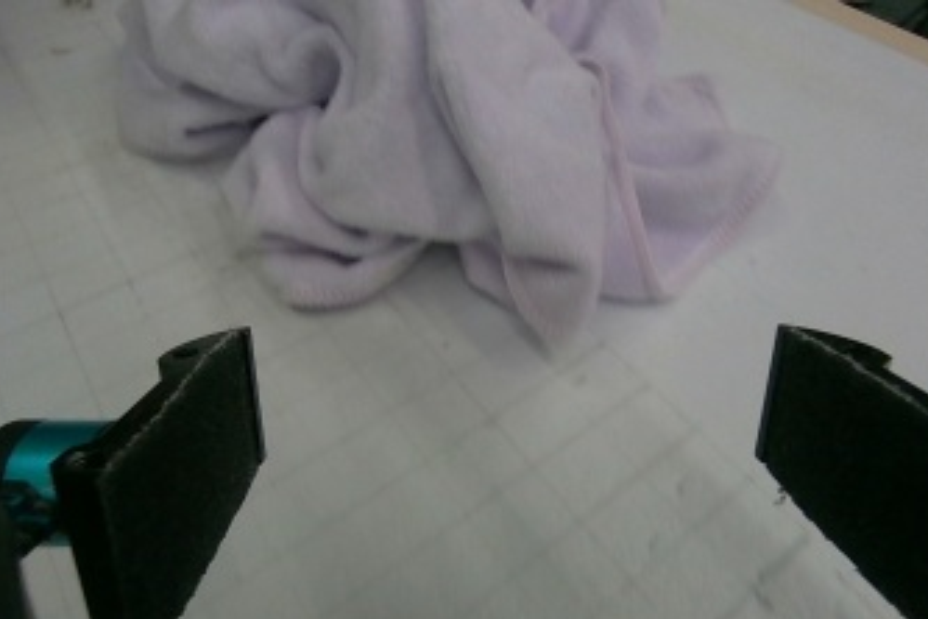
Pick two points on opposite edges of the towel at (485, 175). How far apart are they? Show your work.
Physical span: about 20.5 cm
Edge pixels: (227, 175), (770, 175)
Apparent span = 770 - 227 = 543 px
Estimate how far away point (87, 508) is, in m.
0.060
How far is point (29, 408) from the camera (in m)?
0.180
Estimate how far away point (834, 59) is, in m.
0.311
